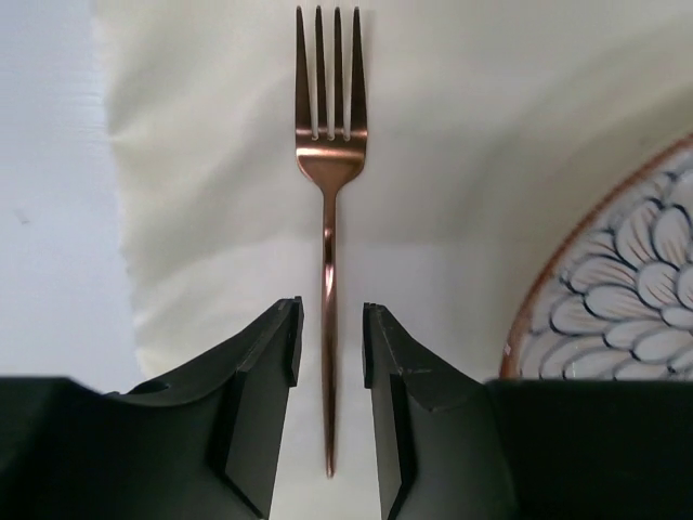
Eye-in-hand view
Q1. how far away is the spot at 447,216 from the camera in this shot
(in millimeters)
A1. 165

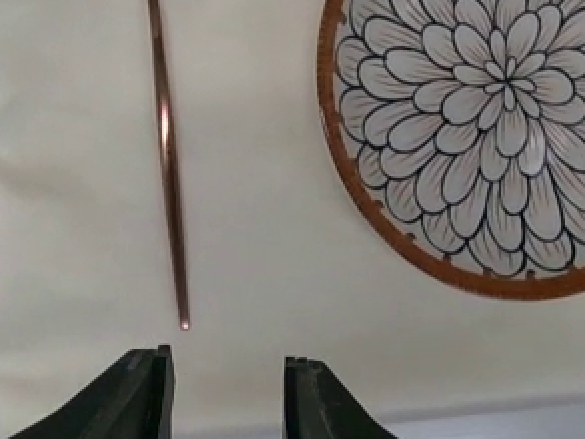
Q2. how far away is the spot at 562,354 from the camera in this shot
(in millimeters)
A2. 405

